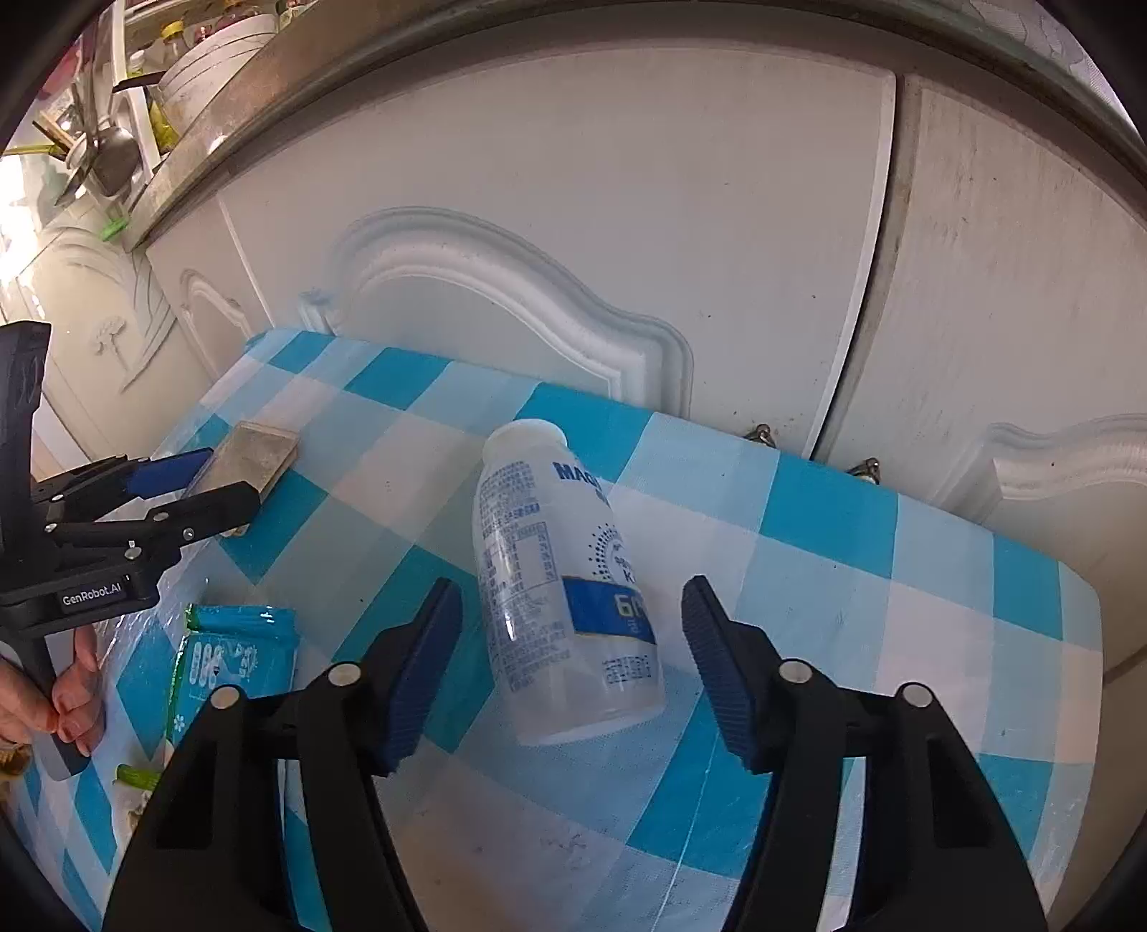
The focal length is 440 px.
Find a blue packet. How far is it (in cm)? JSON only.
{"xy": [233, 645], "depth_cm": 11.6}
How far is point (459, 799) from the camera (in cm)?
10.0
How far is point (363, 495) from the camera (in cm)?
17.5
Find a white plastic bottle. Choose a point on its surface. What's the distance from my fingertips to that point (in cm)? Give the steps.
Where the fingertips would meet: pixel (580, 595), depth ≈ 12.9 cm
White plastic bottle: pixel (575, 664), depth ≈ 8.8 cm
Ahead = object depth - fingertip depth = 8.8 - 12.9 = -4.1 cm
Right of the fingertips ≈ -0.1 cm
Down from the fingertips ≈ 0.4 cm
Total distance = sqrt(ahead^2 + right^2 + down^2) = sqrt((-4.1)^2 + (-0.1)^2 + 0.4^2) = 4.1 cm
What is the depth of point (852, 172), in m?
0.09
